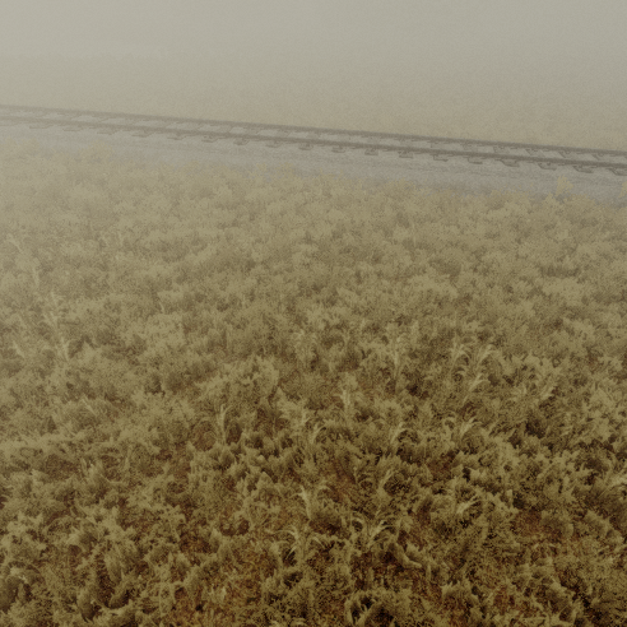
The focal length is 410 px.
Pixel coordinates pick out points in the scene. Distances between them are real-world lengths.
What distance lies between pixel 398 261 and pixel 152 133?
10643mm

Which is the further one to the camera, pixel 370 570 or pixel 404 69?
pixel 404 69

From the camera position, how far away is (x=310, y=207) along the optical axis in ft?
34.1

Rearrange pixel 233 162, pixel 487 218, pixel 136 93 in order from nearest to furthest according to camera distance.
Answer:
pixel 487 218 < pixel 233 162 < pixel 136 93

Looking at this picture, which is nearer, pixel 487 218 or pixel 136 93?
pixel 487 218

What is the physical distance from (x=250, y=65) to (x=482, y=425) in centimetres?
3278

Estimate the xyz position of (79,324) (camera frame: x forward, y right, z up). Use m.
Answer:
(6.64, -3.75, -0.20)

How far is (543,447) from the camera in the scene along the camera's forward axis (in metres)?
4.82

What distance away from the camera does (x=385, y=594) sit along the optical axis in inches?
137

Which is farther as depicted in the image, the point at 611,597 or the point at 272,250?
the point at 272,250

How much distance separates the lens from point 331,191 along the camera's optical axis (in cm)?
1123

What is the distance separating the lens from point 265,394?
19.1 ft

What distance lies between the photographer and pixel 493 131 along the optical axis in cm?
1658

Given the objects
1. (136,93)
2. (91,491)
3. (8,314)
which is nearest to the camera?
(91,491)

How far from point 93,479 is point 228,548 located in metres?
1.77

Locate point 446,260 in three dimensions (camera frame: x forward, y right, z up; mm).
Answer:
(8624, 2804, 1076)

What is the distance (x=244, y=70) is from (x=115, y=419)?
98.6 ft

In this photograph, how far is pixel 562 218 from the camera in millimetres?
10639

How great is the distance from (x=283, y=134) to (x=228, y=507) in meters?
13.4

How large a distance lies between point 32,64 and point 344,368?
33.5m
